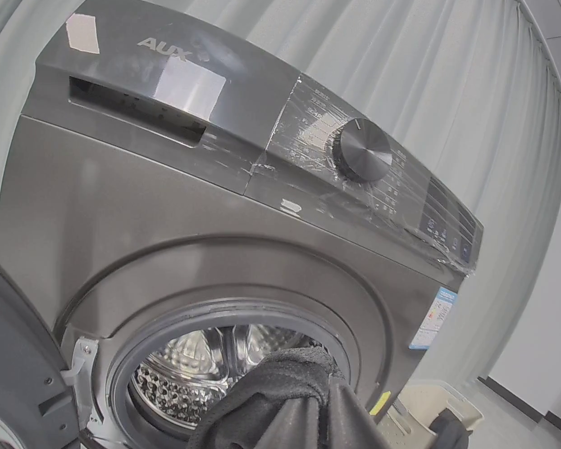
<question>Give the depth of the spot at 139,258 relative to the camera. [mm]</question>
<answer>Estimated at 186 millimeters.</answer>
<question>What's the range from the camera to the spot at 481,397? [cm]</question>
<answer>Estimated at 114.8 centimeters.</answer>
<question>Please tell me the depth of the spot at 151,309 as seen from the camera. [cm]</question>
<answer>The spot at 151,309 sits about 19.8 centimeters away.</answer>
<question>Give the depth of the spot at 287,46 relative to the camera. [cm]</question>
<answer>60.2 centimeters from the camera.</answer>
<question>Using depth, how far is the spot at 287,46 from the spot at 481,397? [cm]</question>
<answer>The distance is about 257.0 centimeters.</answer>
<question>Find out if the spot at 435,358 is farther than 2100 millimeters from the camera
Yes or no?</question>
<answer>no</answer>
